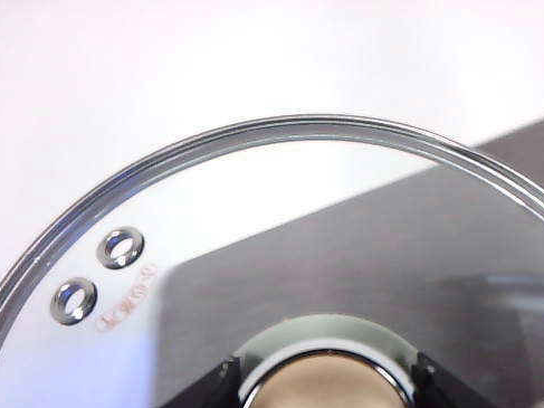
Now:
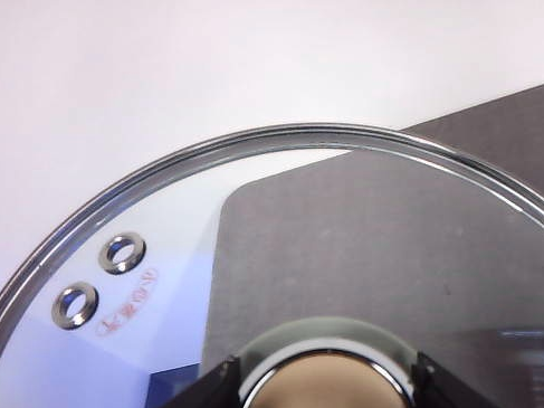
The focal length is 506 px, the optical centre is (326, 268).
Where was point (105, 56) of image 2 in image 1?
[21, 157]
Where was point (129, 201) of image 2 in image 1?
moved
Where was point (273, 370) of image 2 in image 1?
moved
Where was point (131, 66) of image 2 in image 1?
[47, 165]
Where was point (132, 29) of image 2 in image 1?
[46, 131]
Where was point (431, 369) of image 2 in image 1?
on the gripper
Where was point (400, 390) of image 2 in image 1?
moved
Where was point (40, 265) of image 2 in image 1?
moved
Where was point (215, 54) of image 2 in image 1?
[130, 149]
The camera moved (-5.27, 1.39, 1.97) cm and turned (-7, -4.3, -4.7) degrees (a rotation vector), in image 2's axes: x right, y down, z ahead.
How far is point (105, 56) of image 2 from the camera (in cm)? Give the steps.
In image 1: (21, 157)
Lens distortion: small
Without the rotation = (21, 157) rotated by (7, 4.3, 4.7) degrees = (73, 73)
Parallax in x = 73 − 105 = -32 px
Pixels from centre = 73 − 326 = -253 px
Depth = (focal length × move right − pixels from centre × move ahead) / parallax = (506 × (-5.27) − (-253) × 1.97) / (-32) = (-2666.62 − (-498.41)) / (-32) = -2168.21 / (-32) = 67.8 cm
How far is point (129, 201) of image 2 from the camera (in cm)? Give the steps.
In image 1: it moved, so can't triangulate
Estimated depth ≈ 18.3 cm
